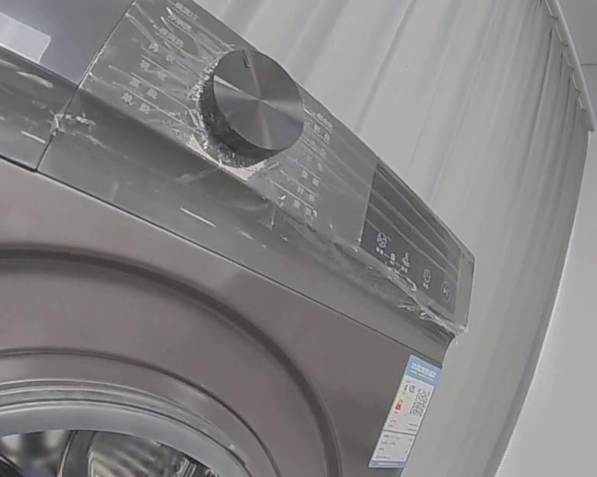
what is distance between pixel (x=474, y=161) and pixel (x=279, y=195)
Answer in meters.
1.468
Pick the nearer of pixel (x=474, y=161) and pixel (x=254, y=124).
pixel (x=254, y=124)
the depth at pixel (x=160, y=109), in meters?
0.191
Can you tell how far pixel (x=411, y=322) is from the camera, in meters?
0.333
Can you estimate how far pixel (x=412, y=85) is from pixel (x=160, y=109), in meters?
1.195
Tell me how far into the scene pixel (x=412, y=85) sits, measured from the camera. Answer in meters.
1.228
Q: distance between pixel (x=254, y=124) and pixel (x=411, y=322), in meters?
0.216
